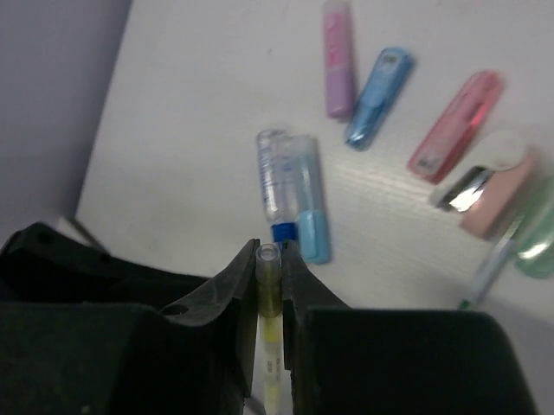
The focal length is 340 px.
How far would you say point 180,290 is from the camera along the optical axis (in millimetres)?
197

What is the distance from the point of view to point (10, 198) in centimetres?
58.5

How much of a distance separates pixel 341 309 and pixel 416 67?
28.2 centimetres

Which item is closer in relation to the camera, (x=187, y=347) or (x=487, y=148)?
(x=187, y=347)

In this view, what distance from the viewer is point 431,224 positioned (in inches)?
9.83

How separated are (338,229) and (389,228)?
46 millimetres

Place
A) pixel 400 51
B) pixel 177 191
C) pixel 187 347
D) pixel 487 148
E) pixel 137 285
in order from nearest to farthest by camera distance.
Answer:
pixel 187 347, pixel 137 285, pixel 487 148, pixel 400 51, pixel 177 191

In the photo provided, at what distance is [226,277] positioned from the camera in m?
0.099

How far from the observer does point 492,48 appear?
237 millimetres

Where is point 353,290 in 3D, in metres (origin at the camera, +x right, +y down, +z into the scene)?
(0.057, 0.071, 0.281)

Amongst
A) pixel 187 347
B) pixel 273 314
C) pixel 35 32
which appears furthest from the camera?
pixel 35 32

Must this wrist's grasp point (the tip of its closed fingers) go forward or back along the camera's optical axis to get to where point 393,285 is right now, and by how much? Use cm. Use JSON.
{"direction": "forward", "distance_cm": 11.2}

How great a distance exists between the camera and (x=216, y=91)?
0.417 meters

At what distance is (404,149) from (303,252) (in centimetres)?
11.9

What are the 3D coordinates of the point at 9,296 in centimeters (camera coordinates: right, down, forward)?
(-13.2, 4.4, 16.0)

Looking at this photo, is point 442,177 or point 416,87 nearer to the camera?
point 442,177

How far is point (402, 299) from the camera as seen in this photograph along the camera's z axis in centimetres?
25.7

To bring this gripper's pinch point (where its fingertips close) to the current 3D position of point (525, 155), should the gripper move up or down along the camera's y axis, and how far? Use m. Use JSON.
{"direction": "up", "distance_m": 0.048}

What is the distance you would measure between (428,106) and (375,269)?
133 millimetres

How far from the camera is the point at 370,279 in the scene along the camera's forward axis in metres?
0.273

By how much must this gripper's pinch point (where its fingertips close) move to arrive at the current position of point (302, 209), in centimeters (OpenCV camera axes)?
(2.2, -1.5, 15.5)

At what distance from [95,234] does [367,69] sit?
511 mm

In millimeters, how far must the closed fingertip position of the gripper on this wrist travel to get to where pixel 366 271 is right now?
150

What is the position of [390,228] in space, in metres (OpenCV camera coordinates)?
(0.084, 0.019, 0.268)

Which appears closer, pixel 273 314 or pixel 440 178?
pixel 273 314

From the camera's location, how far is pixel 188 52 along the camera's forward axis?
46.4 centimetres

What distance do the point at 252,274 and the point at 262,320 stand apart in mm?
35
